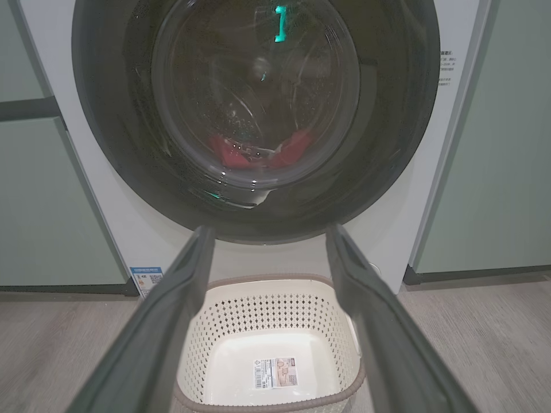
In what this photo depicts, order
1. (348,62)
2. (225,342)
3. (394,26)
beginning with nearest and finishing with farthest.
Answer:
(394,26), (348,62), (225,342)

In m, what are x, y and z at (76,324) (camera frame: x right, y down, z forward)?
(-0.502, 0.297, 0.689)

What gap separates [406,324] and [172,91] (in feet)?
1.622

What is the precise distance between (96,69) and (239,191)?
0.266 metres

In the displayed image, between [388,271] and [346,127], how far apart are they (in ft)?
1.148

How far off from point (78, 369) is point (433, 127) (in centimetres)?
84.8

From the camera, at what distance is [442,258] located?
2.059 feet

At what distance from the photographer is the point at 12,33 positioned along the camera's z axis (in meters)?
0.396

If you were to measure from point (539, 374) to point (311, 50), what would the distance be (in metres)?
0.753

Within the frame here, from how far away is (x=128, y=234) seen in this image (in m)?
0.575

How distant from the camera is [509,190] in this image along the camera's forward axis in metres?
0.536

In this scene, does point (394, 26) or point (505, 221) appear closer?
point (394, 26)

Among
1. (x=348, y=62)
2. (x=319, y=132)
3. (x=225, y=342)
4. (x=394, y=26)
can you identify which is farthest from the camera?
(x=225, y=342)

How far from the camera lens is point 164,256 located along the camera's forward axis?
601 mm

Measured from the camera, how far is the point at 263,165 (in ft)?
1.865

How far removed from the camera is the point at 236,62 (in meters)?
0.458

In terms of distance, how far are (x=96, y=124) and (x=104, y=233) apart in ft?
0.872

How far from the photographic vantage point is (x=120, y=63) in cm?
38.3

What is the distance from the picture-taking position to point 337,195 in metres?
0.481

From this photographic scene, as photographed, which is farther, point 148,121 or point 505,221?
point 505,221

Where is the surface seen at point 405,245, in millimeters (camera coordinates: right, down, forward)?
(276, 83, 590)

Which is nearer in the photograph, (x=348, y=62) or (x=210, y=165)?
(x=348, y=62)

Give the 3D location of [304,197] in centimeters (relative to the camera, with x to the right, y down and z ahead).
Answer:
(5.1, -1.6, 49.3)
